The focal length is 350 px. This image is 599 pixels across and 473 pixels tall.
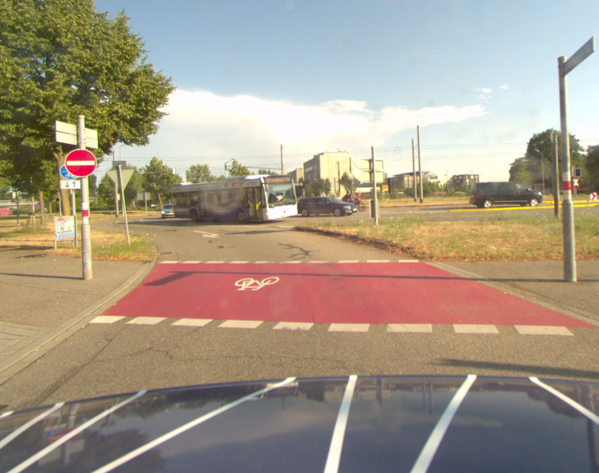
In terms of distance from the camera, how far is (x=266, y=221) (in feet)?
69.8

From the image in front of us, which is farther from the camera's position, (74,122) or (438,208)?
(438,208)

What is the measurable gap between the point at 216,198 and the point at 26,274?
14912 mm

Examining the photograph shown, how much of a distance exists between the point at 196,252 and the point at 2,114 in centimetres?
758

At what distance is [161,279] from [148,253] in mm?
4061

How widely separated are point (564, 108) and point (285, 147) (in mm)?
45240

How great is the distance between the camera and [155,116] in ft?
52.0

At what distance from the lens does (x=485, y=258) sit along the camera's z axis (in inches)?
286

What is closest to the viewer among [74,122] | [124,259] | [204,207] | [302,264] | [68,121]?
[302,264]

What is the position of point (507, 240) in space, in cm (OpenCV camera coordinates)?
(552, 12, 859)

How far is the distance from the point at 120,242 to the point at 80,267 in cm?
561

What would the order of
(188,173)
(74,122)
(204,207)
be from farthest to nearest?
(188,173), (204,207), (74,122)

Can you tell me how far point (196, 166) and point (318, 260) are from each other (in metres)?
66.7

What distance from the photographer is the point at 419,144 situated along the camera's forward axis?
3664cm

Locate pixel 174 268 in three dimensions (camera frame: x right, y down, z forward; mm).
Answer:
(-3170, 787, 9994)

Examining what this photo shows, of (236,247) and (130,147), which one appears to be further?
(130,147)

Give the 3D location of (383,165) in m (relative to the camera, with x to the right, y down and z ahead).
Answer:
(3.74, -3.12, 14.74)

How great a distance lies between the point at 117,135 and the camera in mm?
15288

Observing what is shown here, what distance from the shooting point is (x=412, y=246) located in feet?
30.7

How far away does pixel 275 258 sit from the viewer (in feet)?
34.0

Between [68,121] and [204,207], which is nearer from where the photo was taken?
[68,121]

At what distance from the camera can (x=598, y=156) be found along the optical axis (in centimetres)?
5512

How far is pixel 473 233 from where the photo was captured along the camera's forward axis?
11255 millimetres
